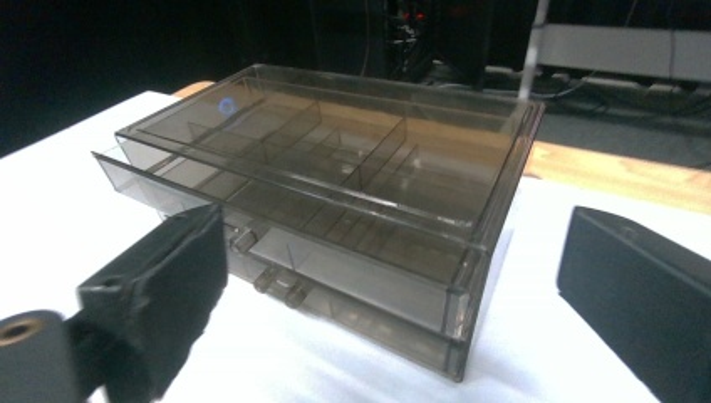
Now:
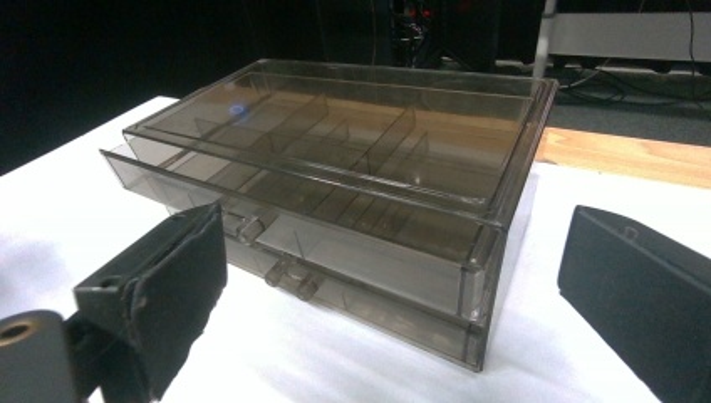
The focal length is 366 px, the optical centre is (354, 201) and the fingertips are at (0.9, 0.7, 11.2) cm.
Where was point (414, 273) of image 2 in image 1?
[402, 291]
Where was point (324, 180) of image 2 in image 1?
[314, 195]
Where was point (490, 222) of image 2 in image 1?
[475, 246]
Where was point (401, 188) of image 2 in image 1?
[389, 207]
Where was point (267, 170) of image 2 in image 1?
[256, 180]
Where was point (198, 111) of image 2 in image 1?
[191, 115]
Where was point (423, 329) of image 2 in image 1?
[406, 339]
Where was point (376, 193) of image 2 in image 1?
[364, 211]
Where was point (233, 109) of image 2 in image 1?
[225, 114]
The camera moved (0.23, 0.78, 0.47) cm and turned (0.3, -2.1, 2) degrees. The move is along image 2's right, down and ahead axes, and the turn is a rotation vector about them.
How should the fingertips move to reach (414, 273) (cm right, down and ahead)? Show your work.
Same point in image 1: (402, 291)
Lens distortion: small
With the camera's turn undone = (402, 291) rotated by (-0.3, 2.1, -2) degrees = (419, 292)
Shift in y = 292 - 273 = 19 px
Pixels from centre = 292 - 201 = 91 px
Depth = (focal length · move down - pixels from centre · move ahead) / shift = (366 · 0.78 - 91 · 0.47) / 19 = (285.48 - 42.77) / 19 = 242.71 / 19 = 12.8 cm
Right of the camera = (x - centre x) · depth / focal length = (414 - 354) · 12.8 / 366 = 2.1 cm
Down from the camera = (y - centre y) · depth / focal length = (273 - 201) · 12.8 / 366 = 2.5 cm
From the fingertips = (right, down, depth) - fingertips = (2.1, 2.5, 12.8) - (0.9, 0.7, 11.2) = (1.2, 1.8, 1.6) cm
Between the fingers? no
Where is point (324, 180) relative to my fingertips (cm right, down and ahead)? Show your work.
Same point in image 1: (314, 195)
Lens distortion: small
With the camera's turn undone = (314, 195) rotated by (-0.3, 2.1, -2) degrees = (327, 198)
Shift in y = 198 - 180 = 18 px
Pixels from centre = 198 - 201 = -3 px
Depth = (focal length · move down - pixels from centre · move ahead) / shift = (366 · 0.78 - (-3) · 0.47) / 18 = (285.48 - (-1.41)) / 18 = 286.89 / 18 = 15.9 cm
Right of the camera = (x - centre x) · depth / focal length = (324 - 354) · 15.9 / 366 = -1.3 cm
Down from the camera = (y - centre y) · depth / focal length = (180 - 201) · 15.9 / 366 = -0.9 cm
From the fingertips = (right, down, depth) - fingertips = (-1.3, -0.9, 15.9) - (0.9, 0.7, 11.2) = (-2.2, -1.6, 4.7) cm
Between the fingers? no
